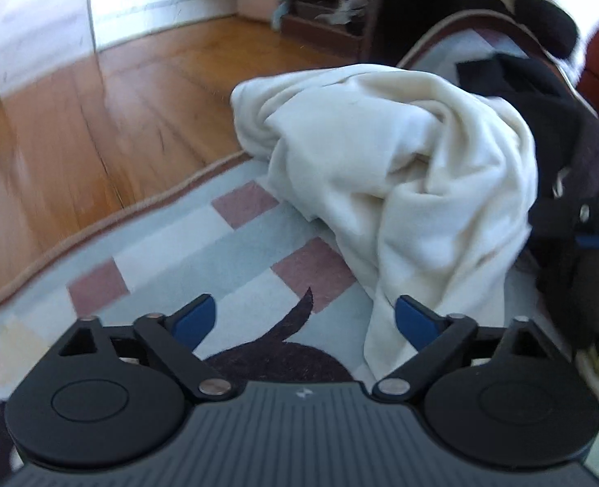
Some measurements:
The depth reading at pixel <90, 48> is 769 mm.
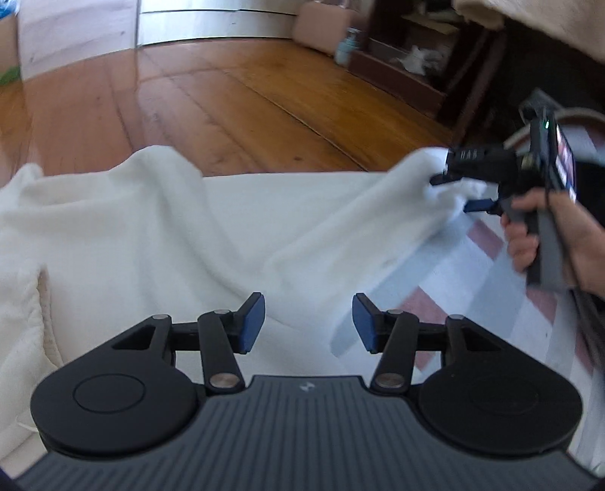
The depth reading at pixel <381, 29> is 739 mm.
